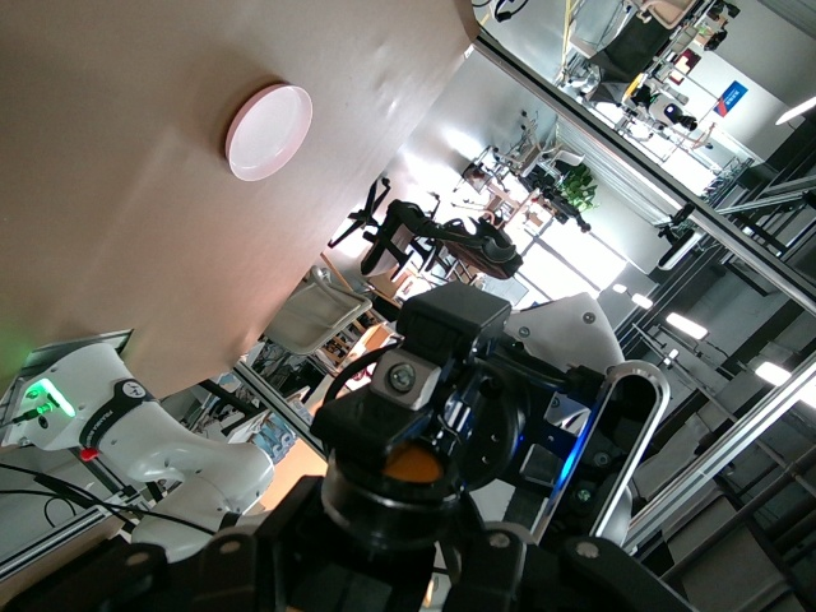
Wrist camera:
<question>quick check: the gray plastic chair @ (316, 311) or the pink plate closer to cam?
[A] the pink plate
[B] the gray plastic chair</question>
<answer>A</answer>
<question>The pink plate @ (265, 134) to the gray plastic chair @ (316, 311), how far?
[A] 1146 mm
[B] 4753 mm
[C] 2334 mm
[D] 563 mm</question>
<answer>A</answer>
